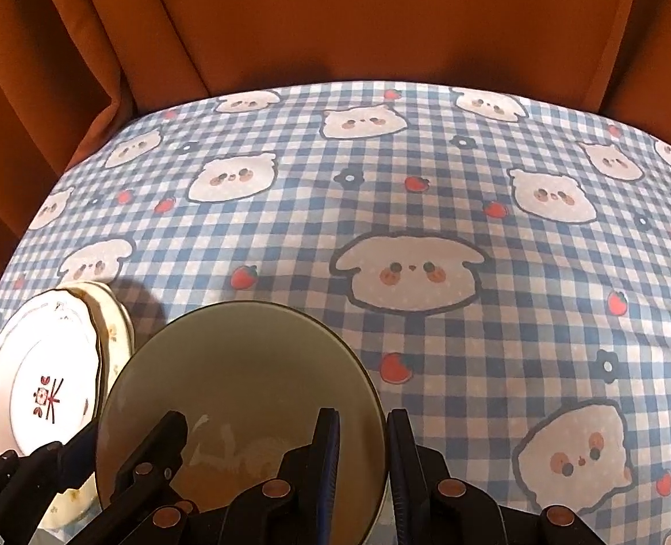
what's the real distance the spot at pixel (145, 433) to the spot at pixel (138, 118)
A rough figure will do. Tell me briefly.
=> About 58 cm, straight-line.
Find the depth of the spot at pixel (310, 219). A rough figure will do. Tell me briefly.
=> Approximately 31 cm.
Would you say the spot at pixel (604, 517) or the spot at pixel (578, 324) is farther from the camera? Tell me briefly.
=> The spot at pixel (578, 324) is the more distant one.
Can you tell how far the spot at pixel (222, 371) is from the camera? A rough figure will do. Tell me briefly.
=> Depth: 14 cm.
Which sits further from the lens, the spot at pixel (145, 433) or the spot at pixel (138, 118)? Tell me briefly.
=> It would be the spot at pixel (138, 118).
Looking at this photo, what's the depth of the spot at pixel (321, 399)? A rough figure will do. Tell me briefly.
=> 13 cm.
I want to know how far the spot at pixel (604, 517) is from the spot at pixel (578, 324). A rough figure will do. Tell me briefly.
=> Approximately 15 cm.
